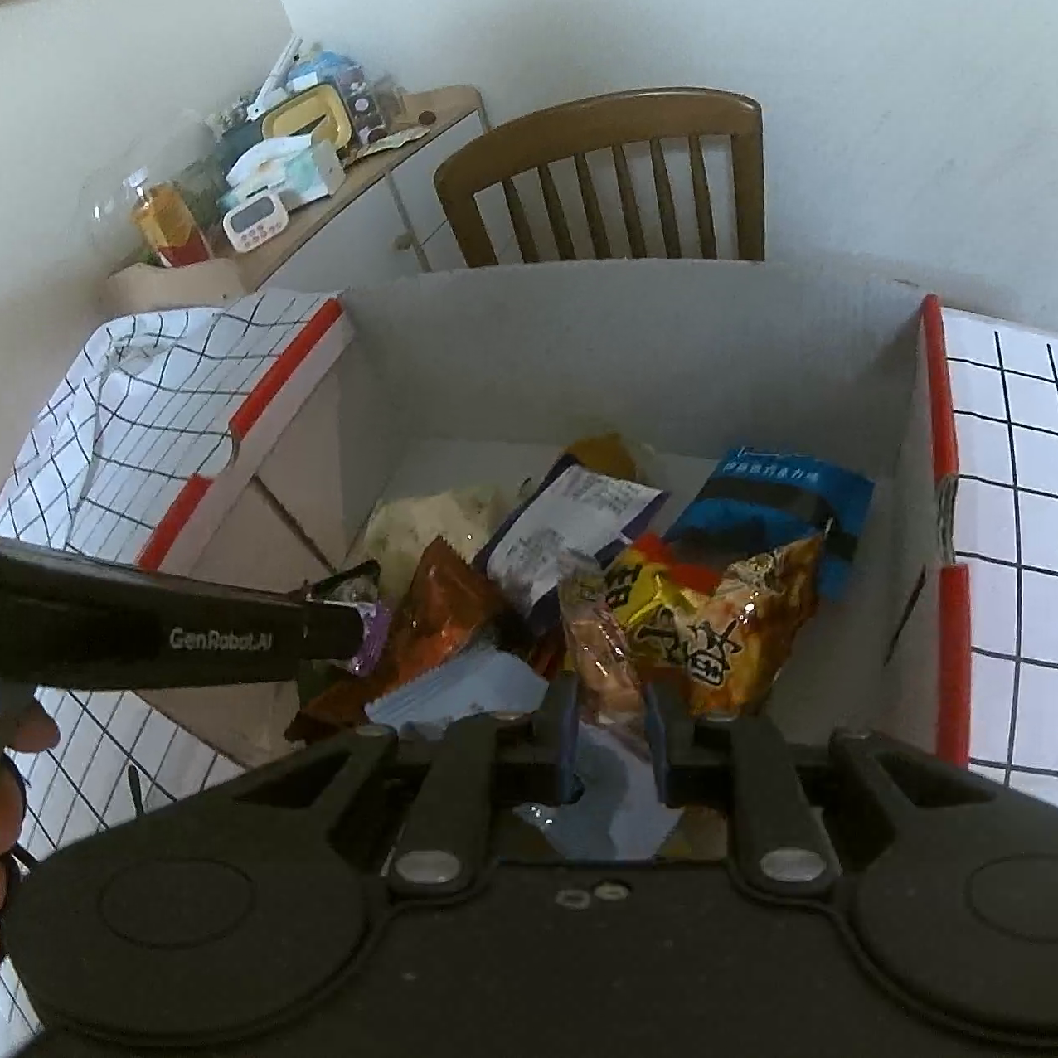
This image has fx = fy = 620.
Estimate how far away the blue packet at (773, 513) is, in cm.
25.2
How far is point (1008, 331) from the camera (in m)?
0.325
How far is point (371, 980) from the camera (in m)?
0.040
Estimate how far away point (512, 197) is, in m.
0.748
